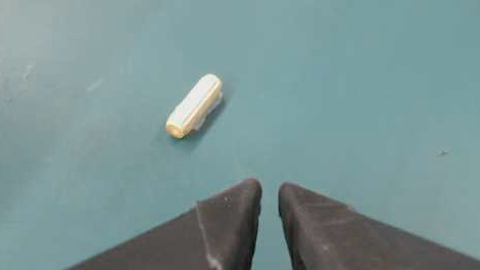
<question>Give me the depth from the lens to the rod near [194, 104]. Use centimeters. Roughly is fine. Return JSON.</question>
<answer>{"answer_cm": 20}</answer>
